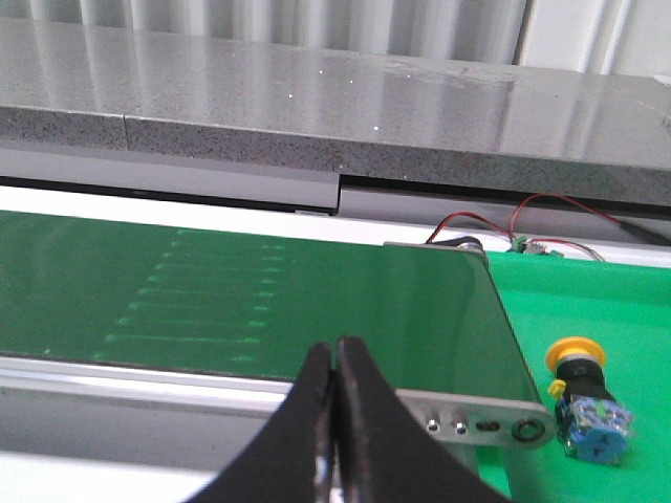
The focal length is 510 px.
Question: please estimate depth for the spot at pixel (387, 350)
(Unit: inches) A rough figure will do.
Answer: Somewhere near 11 inches.

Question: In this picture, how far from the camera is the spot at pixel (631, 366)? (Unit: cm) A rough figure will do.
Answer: That's 39 centimetres.

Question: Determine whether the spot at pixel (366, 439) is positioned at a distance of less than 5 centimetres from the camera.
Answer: No

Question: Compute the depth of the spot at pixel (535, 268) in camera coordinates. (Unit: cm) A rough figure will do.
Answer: 46 centimetres, roughly.

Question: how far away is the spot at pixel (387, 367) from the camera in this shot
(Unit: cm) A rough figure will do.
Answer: That's 27 centimetres.

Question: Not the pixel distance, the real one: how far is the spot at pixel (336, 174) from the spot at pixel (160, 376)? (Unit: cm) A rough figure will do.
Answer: 35 centimetres

